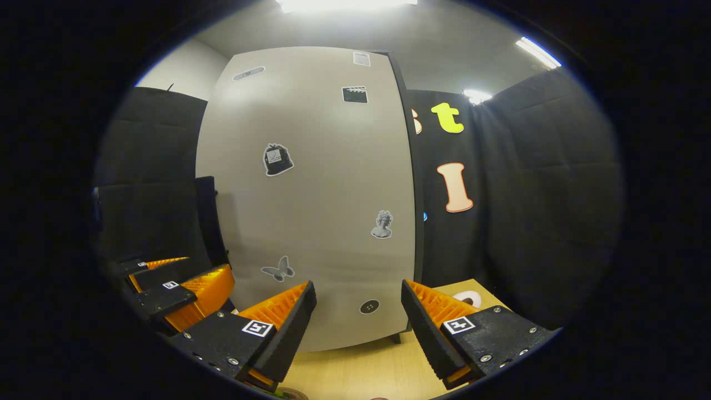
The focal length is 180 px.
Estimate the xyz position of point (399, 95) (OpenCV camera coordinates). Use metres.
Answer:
(0.078, -0.228, 0.266)

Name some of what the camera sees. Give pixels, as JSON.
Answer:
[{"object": "dark strip", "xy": [206, 219]}, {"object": "light wooden bench", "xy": [361, 378]}]

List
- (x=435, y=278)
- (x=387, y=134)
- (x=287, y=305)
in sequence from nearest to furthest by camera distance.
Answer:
(x=287, y=305)
(x=387, y=134)
(x=435, y=278)

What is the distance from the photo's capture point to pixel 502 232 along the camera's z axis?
0.766 meters

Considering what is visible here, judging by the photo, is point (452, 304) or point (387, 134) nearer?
point (452, 304)

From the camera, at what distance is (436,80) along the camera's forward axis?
106.7 centimetres

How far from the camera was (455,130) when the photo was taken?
0.972 meters

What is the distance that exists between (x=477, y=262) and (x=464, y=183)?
21.61 inches

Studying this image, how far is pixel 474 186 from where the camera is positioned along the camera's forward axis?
0.901m

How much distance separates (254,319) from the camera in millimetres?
70

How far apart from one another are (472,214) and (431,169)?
15.23 inches

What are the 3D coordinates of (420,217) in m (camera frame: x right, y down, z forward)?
(0.111, 0.026, 0.294)

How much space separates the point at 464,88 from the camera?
1.024m

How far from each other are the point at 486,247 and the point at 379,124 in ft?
3.498

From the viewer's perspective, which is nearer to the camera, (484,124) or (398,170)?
(398,170)

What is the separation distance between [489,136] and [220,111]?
133.7cm

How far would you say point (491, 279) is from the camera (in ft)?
2.535

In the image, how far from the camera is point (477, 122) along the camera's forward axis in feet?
3.143
